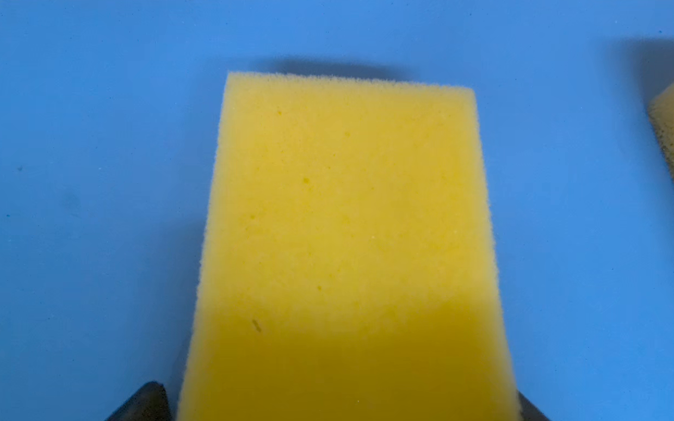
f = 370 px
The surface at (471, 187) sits 0.094 metres from the camera.
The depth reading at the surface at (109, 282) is 0.109 metres.
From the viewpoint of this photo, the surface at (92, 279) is 0.108 metres away.
